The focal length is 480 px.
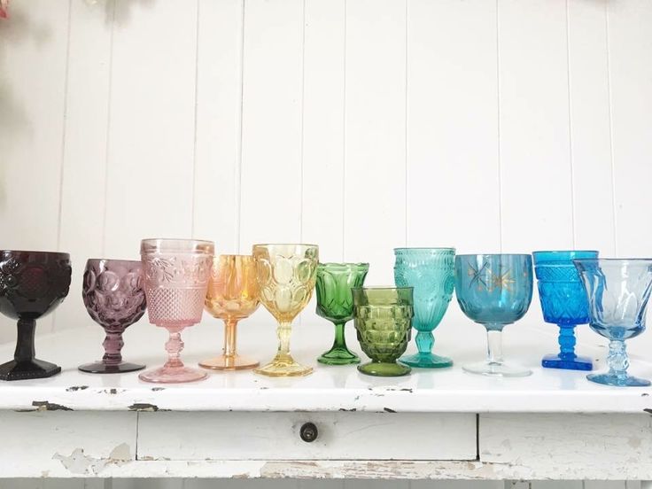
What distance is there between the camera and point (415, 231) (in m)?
1.29

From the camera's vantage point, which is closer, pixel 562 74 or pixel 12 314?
pixel 12 314

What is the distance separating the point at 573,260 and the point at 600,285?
4 cm

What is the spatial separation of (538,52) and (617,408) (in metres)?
1.09

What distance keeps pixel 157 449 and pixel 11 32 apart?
4.20ft

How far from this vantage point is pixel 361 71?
1.32 meters

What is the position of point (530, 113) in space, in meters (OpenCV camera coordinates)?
(0.56, -0.36, 1.32)

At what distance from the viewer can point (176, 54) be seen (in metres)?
1.31

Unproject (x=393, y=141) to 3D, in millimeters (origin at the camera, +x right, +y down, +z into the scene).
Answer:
(185, -282, 1306)

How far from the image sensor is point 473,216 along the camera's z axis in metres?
1.30

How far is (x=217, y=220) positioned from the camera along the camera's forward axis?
4.20ft

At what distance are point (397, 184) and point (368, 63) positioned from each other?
35cm

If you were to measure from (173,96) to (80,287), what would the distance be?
1.89 ft

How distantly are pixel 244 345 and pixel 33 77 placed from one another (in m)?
0.99

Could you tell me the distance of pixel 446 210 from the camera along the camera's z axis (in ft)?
4.26

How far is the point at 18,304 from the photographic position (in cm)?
62

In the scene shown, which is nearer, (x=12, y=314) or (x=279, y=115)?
(x=12, y=314)

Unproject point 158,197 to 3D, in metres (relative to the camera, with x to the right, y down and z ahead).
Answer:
(-0.45, -0.12, 1.28)

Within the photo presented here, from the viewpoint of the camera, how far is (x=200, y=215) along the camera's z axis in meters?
1.28

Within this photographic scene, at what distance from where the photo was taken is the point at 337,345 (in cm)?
76

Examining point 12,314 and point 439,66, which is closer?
point 12,314
